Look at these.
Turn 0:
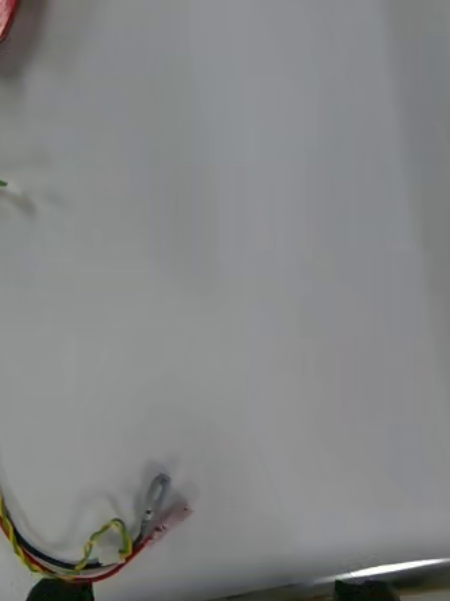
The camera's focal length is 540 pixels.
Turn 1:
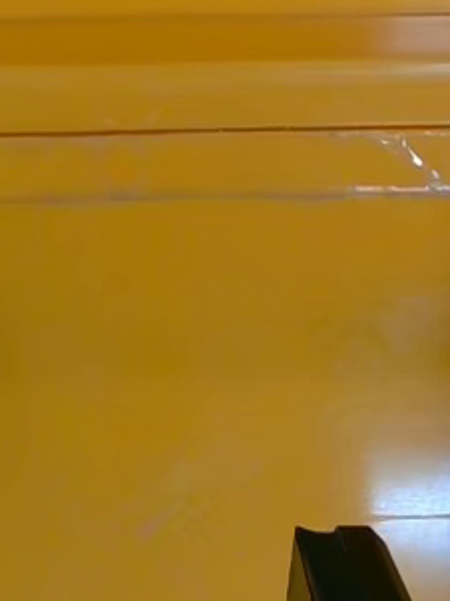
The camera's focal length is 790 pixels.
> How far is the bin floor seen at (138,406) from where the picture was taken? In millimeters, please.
The bin floor seen at (138,406) sits about 274 millimeters away.
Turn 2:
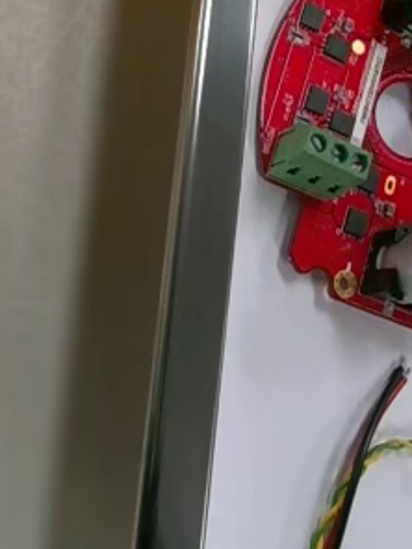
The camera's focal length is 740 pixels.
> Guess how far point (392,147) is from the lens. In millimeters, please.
Somewhere near 168 millimeters.
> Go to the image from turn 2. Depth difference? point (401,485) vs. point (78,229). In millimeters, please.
Around 46 millimeters, I think.
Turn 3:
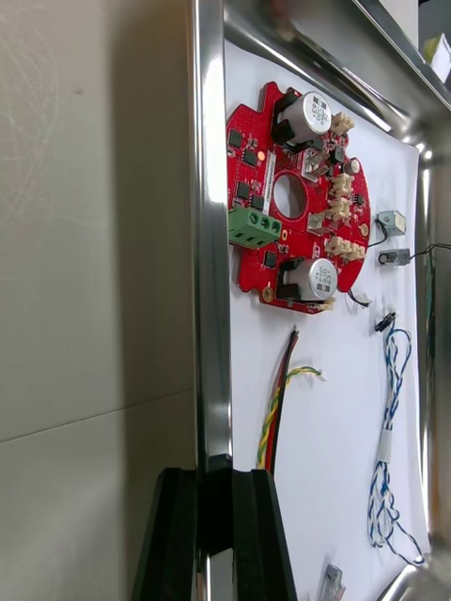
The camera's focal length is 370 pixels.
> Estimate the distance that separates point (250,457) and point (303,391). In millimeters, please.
Somewhere around 44 millimeters.
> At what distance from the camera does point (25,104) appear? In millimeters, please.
The depth is 90 millimeters.
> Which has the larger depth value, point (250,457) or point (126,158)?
My answer is point (250,457).
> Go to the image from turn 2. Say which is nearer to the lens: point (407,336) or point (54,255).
Point (54,255), by the look of it.
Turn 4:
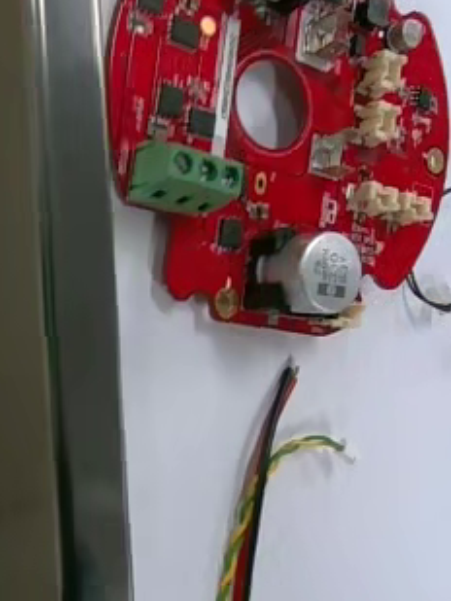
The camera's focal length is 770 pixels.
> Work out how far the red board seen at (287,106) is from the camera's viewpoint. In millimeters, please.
177 millimeters, roughly.
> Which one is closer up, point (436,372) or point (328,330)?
The closer one is point (328,330).
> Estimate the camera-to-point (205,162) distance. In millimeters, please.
It's roughly 149 millimeters from the lens.
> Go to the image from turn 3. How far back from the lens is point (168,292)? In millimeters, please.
Point (168,292) sits about 121 millimeters away.
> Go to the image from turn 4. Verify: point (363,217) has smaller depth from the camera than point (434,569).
Yes.
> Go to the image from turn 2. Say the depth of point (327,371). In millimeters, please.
That's 163 millimeters.
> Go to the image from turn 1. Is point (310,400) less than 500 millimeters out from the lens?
Yes.
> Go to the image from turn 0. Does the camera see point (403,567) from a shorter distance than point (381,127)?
No.
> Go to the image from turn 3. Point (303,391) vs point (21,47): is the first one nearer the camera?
No.
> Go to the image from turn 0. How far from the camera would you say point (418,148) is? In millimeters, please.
That's 167 millimeters.
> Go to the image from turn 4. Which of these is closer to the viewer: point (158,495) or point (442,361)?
Point (158,495) is nearer the lens.
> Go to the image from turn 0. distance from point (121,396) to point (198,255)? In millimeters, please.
I get 56 millimeters.
